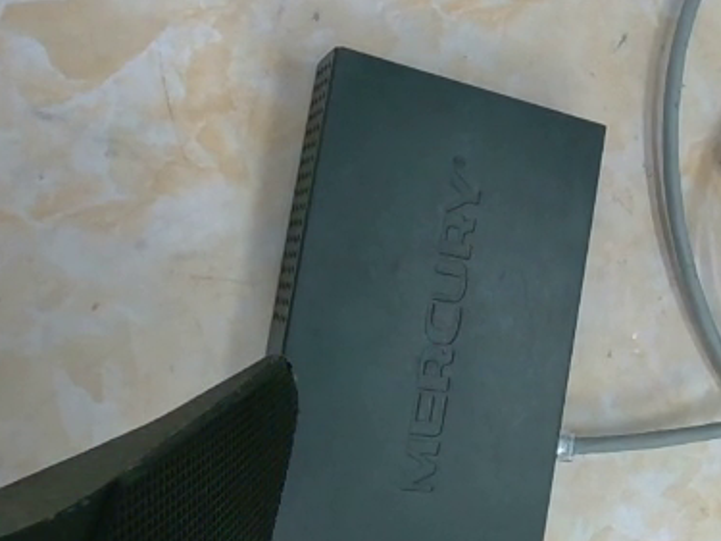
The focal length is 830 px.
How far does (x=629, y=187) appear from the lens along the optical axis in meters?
0.320

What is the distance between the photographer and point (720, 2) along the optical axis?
331mm

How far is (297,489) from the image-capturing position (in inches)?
10.30

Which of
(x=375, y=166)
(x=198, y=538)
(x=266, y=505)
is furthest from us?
(x=375, y=166)

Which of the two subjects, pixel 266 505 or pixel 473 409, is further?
pixel 473 409

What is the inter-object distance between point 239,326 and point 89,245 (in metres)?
0.050

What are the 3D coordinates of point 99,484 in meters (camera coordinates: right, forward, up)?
(-0.027, 0.095, -0.023)

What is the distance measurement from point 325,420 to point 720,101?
0.211m

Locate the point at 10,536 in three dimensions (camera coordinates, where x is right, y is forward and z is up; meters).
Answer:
(-0.030, 0.080, -0.023)

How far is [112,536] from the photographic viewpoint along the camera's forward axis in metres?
0.091

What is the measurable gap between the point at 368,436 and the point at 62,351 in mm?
93

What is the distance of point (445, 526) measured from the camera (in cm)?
27.5

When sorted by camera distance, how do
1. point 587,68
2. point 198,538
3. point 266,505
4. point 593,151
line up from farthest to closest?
point 587,68, point 593,151, point 266,505, point 198,538

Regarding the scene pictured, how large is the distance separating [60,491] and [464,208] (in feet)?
0.643

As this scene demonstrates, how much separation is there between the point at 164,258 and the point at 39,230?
0.035m

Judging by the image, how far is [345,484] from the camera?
0.872ft

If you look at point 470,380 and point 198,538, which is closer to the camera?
point 198,538

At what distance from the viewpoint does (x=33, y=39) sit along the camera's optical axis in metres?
0.265

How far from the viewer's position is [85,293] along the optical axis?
0.882 ft

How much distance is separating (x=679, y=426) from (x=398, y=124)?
173mm

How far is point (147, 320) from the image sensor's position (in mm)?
273

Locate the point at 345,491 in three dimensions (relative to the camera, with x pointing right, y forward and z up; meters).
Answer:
(-0.004, 0.266, -0.069)
